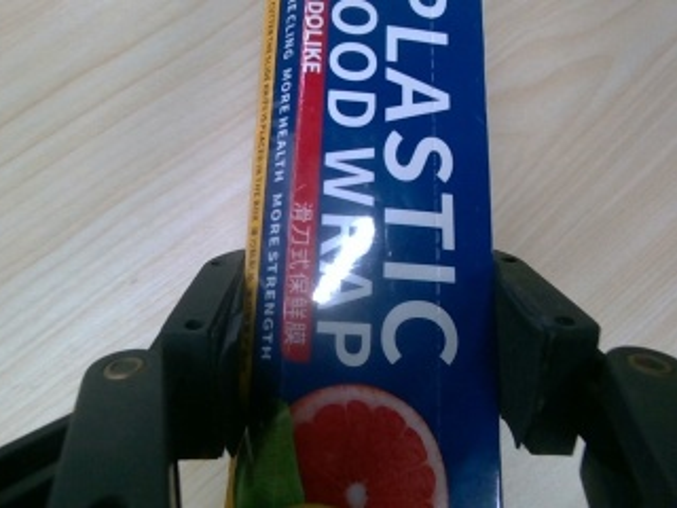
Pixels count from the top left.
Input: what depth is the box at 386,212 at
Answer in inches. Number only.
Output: 3.4
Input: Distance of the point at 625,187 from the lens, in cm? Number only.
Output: 20.7
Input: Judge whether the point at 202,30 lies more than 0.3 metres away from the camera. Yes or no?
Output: No
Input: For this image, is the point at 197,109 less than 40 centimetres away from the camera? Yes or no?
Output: Yes
